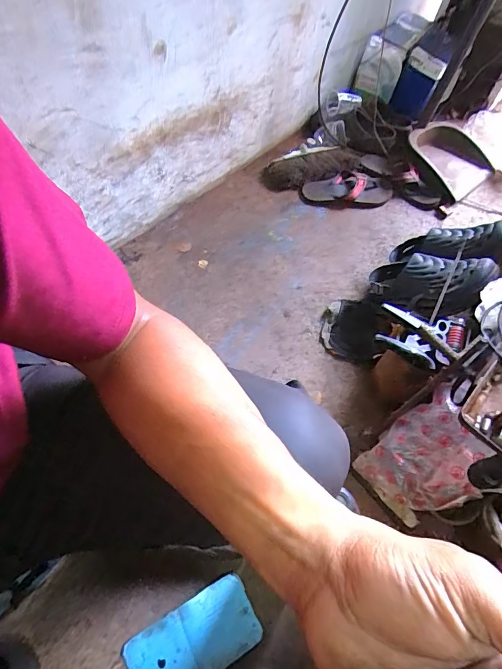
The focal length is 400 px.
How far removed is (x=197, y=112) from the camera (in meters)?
0.91

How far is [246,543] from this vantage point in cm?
22.4

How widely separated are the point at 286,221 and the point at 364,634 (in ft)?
3.33

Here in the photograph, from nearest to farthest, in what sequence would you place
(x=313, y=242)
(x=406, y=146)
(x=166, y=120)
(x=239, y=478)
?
1. (x=239, y=478)
2. (x=166, y=120)
3. (x=313, y=242)
4. (x=406, y=146)

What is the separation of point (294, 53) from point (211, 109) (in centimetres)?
31.2

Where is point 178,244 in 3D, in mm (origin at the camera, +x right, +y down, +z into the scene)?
(-181, -225, 1006)

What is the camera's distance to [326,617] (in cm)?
17.9

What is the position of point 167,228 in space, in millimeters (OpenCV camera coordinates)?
(-217, -274, 1037)

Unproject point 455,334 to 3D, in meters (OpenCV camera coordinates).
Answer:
(0.360, 0.000, 0.708)

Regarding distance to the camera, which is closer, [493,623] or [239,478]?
[493,623]

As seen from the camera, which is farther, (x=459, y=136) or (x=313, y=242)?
(x=459, y=136)

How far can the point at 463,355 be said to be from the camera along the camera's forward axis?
0.51 metres

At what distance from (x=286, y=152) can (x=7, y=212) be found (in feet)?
3.69

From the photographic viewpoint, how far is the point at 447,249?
83.5 cm

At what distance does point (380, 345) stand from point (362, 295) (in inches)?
6.02

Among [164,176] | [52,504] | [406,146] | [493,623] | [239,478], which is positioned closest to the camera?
[493,623]

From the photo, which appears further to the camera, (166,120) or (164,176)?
(164,176)

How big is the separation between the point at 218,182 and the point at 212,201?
2.30 inches

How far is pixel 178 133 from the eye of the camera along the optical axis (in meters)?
0.88

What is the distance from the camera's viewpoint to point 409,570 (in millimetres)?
162

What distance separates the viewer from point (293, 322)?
910mm

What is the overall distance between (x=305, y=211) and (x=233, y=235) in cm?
21.3

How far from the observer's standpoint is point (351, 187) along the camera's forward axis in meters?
1.12
